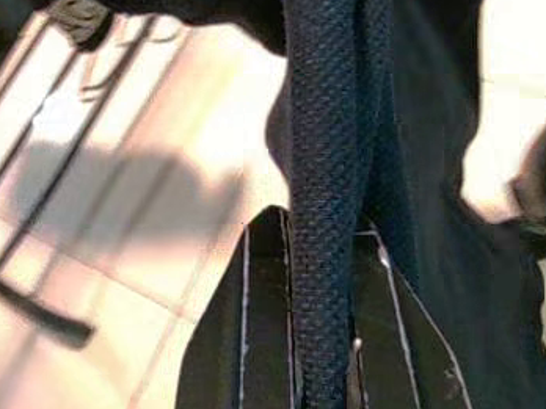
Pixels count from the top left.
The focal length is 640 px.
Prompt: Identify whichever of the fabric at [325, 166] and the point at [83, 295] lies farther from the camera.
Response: point at [83, 295]

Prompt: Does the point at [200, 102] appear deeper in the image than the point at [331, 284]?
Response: yes

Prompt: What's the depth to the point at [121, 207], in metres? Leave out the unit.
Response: 0.990

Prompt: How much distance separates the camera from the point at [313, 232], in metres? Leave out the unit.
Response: 0.075

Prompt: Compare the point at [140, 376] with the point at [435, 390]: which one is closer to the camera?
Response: point at [435, 390]

